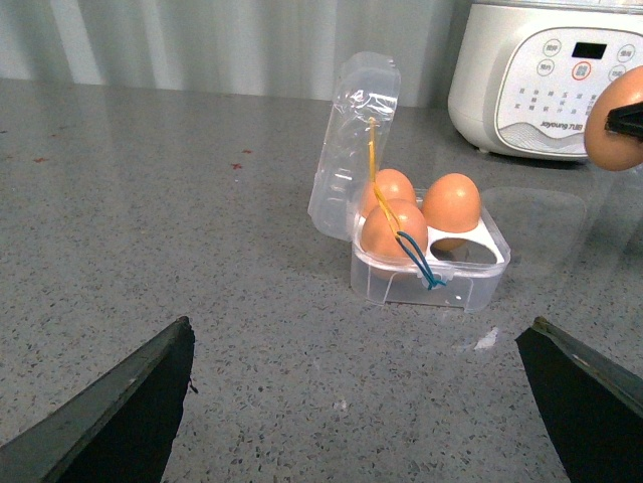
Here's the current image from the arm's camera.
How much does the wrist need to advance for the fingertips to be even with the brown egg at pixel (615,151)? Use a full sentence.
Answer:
The approach-axis offset between the TCP and the brown egg at pixel (615,151) is 164mm.
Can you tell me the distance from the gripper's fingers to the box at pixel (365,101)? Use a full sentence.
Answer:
The gap between the jaw tips and the box is about 124mm.
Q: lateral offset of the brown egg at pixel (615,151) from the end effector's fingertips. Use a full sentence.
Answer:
To line the gripper up with the brown egg at pixel (615,151), it needs to move 173mm to the right.
